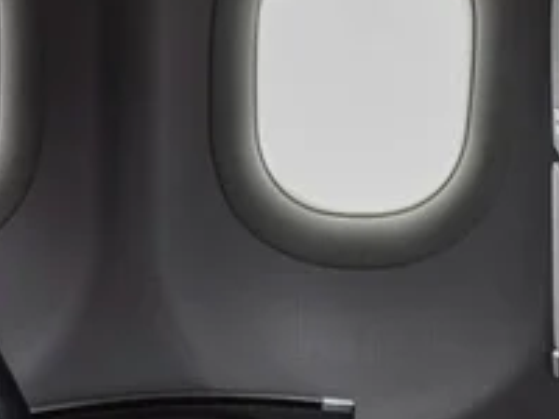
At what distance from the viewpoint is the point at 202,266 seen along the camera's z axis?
14.8ft

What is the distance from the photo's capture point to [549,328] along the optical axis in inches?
178

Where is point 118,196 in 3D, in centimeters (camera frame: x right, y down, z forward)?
(-33, -3, 448)

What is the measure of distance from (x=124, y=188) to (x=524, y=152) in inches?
32.2

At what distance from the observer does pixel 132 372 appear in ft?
14.8

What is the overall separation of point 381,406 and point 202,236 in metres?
0.52

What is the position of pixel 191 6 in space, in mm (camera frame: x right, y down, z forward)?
(-175, -406, 4422)

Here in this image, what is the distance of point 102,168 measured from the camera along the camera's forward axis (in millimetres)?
4476

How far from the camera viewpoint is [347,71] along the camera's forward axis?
4.45 m

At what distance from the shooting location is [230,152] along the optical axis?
442cm

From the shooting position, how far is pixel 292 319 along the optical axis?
4.52 m

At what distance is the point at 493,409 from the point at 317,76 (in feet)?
2.61

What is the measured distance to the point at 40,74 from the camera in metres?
4.42

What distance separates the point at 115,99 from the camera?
4458mm

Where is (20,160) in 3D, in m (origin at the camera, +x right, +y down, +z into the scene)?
(-0.51, -0.10, 4.42)

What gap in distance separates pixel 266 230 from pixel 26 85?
1.84ft

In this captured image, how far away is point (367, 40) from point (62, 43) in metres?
0.61

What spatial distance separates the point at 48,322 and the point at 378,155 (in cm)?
75
